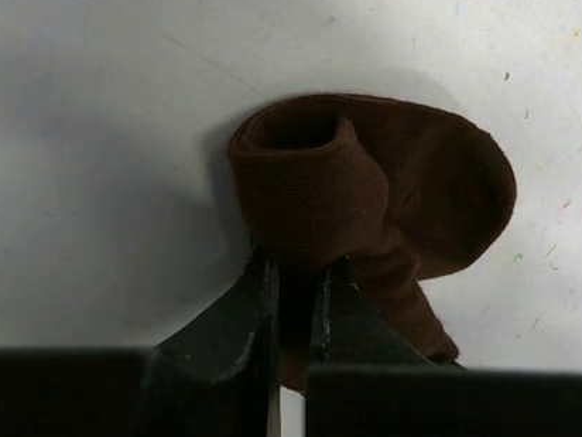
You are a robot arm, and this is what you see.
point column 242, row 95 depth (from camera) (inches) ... 5.7
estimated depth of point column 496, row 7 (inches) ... 7.2
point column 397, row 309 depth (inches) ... 6.4
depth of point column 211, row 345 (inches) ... 3.2
